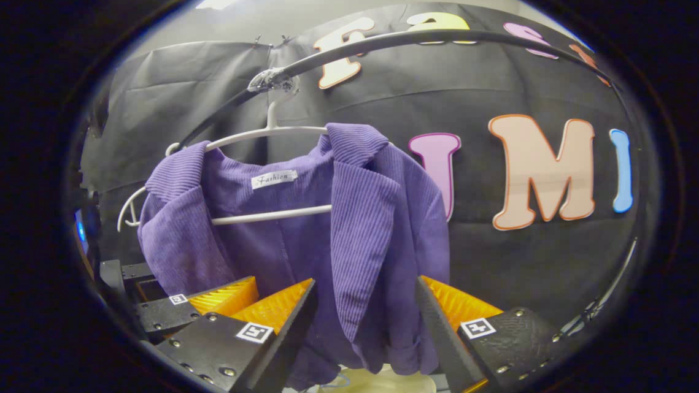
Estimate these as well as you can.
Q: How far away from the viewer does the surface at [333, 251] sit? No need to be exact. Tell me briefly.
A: Estimated at 18 centimetres.
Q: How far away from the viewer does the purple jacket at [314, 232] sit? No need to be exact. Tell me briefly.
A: Estimated at 21 centimetres.
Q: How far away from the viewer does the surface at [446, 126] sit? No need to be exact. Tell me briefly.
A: Estimated at 39 centimetres.
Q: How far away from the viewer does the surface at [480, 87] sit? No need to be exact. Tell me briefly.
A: Estimated at 33 centimetres.
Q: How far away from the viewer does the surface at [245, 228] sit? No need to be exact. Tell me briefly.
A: Estimated at 19 centimetres.
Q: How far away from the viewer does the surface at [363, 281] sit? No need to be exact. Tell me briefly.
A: Estimated at 16 centimetres.
